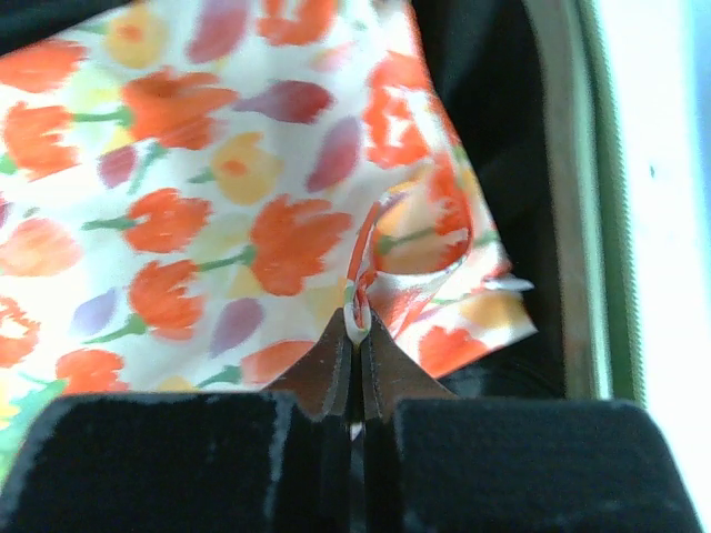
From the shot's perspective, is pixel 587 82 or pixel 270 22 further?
pixel 270 22

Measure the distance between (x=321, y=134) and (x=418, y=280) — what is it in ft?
0.25

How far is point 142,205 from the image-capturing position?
18.3 centimetres

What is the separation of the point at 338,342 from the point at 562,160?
0.09 metres

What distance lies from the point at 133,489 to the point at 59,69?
0.20 m

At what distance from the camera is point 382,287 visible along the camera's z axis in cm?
15.0

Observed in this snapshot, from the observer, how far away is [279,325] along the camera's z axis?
0.19m

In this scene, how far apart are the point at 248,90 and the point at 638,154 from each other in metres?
0.20

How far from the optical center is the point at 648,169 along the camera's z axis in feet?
0.76

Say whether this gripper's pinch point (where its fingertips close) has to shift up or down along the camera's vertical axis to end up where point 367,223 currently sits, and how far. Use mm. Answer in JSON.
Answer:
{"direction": "up", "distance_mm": 33}

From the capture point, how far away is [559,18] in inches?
5.17

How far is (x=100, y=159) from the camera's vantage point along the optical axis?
0.18 m

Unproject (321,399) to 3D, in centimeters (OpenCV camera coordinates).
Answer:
(-0.7, 2.4, 7.5)

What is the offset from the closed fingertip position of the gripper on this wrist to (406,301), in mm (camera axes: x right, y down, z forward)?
(16, -4, 4)

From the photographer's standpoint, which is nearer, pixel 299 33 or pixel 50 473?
pixel 50 473

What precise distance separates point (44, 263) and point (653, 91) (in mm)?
305

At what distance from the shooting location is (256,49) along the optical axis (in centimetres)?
17.6

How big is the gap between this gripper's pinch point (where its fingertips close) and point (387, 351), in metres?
0.05

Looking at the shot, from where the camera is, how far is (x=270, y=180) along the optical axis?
7.35 inches

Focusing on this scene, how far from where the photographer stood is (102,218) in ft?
0.59

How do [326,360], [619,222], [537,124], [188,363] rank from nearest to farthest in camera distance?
[326,360] < [619,222] < [537,124] < [188,363]

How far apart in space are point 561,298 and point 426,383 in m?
0.08

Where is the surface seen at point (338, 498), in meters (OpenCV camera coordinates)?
(-0.004, 0.036, 0.066)

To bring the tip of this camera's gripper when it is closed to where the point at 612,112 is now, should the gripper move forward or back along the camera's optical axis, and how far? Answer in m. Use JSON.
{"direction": "back", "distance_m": 0.027}

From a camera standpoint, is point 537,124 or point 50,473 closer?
point 50,473

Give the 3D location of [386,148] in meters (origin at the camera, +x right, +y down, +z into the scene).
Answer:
(0.009, -0.046, 0.175)

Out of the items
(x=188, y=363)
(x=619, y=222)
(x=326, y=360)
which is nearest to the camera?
(x=326, y=360)
